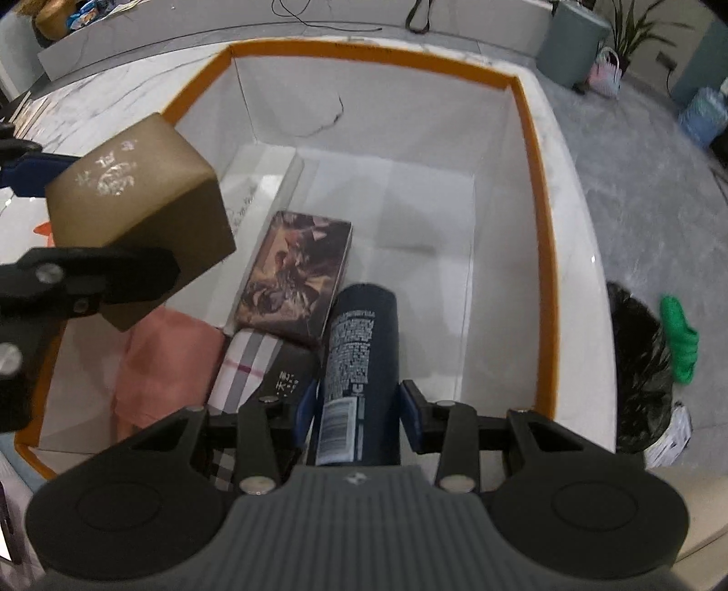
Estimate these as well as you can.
the spot at (161,195) distance to camera (meters) = 0.086
nearer the camera, the spot at (186,448) or the spot at (573,422) = spot at (186,448)
nearer to lens (the spot at (458,534) / the spot at (476,356)) = spot at (458,534)
camera-to-spot at (164,396) distance (meters) = 0.171
the spot at (355,161) depth from viewpoint (meters) = 0.287
the spot at (161,195) / the spot at (476,356) distance (meters) = 0.189
